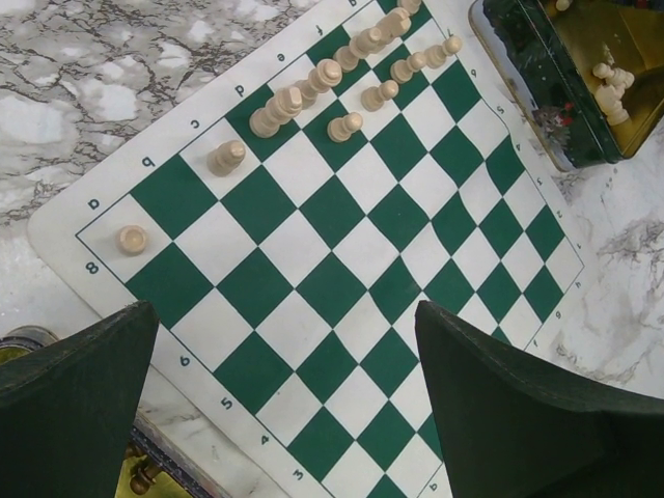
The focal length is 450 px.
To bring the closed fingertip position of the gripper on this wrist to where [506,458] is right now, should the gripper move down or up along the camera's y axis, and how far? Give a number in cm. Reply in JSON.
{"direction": "down", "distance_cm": 1.8}

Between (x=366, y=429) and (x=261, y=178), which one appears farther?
(x=366, y=429)

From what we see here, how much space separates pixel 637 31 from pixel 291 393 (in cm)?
47.3

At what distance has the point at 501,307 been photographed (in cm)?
37.6

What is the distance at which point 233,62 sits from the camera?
0.279 meters

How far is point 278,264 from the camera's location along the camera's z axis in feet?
0.943

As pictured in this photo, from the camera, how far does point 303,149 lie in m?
0.298

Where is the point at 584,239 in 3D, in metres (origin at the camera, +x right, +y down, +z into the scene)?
(0.231, -0.009, 0.424)

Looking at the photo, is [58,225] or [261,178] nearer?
[58,225]

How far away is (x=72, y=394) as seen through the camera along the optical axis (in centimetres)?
9.1

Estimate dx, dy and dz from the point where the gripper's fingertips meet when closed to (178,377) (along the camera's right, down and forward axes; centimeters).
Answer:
(-7.4, 5.5, 11.0)

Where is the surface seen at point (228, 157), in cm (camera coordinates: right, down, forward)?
(-5.6, -5.0, 24.2)

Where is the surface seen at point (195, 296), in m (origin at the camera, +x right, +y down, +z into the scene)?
(-0.082, 0.028, 0.264)

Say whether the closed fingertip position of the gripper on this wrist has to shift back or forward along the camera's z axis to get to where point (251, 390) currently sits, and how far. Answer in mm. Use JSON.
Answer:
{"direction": "forward", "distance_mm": 129}

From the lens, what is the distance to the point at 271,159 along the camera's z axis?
288 mm

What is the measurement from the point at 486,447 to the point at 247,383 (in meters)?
0.205

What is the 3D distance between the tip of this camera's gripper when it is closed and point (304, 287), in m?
0.147

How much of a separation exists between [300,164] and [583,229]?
0.287 metres

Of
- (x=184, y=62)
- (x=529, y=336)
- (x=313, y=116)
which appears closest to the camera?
(x=184, y=62)

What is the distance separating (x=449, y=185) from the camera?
1.157ft

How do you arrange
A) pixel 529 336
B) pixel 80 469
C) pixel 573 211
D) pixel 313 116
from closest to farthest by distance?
pixel 80 469, pixel 313 116, pixel 529 336, pixel 573 211

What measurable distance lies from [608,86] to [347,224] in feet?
0.957

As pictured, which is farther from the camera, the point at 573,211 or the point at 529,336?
the point at 573,211

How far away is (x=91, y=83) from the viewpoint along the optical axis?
0.242 meters

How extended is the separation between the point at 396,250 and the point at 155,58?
0.659 ft

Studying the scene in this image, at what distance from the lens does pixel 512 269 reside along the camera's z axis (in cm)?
38.1
